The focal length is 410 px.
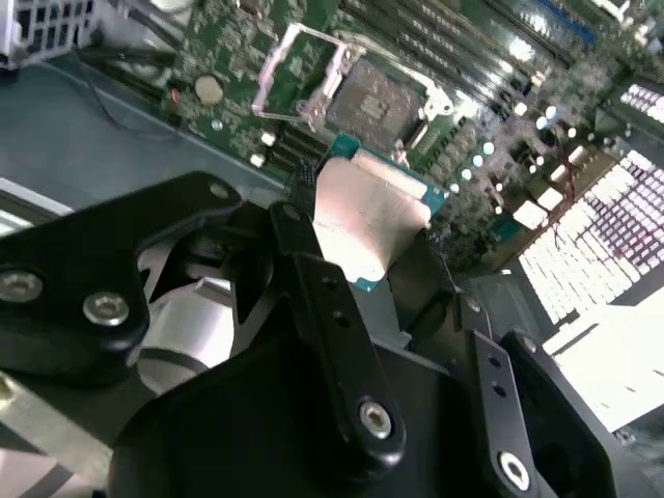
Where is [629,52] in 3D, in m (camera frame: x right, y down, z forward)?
(0.180, -0.117, 0.245)

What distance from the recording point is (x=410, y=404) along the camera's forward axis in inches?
3.03

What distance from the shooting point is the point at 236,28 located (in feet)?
0.933

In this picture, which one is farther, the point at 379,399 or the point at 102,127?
the point at 102,127

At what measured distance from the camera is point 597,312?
0.241 m

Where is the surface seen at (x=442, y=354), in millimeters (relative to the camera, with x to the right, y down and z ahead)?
(28, 27, 104)

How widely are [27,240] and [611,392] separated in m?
0.644

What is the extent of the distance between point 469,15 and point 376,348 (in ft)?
0.882

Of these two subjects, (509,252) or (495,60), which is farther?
(509,252)

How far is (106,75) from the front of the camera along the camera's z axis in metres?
0.320

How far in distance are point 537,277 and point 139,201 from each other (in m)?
0.299

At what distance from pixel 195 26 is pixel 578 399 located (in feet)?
1.012

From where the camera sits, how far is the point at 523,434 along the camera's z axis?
0.247 ft

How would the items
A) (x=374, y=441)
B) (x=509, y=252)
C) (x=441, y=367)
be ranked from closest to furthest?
1. (x=374, y=441)
2. (x=441, y=367)
3. (x=509, y=252)

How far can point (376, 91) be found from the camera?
0.302 meters

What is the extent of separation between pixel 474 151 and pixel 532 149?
4.5 centimetres

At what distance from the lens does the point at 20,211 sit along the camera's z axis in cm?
19.9

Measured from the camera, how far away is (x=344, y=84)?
0.299 meters

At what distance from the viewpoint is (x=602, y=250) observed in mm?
267

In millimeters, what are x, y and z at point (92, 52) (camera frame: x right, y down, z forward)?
(-174, -143, 299)

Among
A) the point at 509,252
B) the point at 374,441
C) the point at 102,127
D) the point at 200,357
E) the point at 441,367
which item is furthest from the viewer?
the point at 200,357

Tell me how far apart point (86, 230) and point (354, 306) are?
2.06 inches
